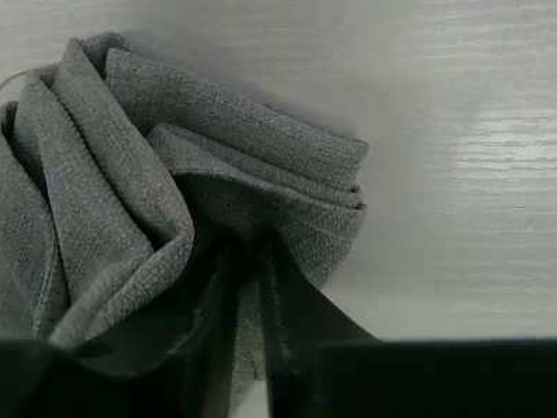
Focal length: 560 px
> How much more depth does the point at (215,44) have than the point at (152,256), in cm?
2.2
> depth from camera for the point at (453,69)
Give it in cm.
13.1
> depth of the point at (125,49)
Give it in cm.
13.8
